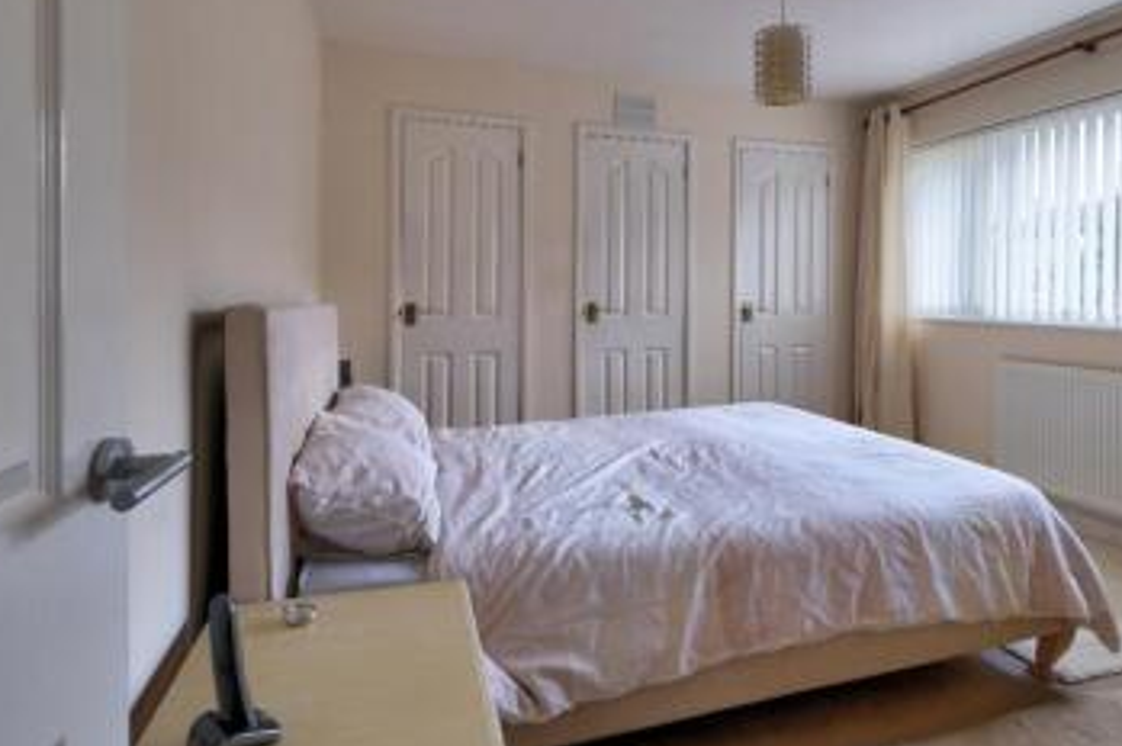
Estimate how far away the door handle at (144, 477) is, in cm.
46.8
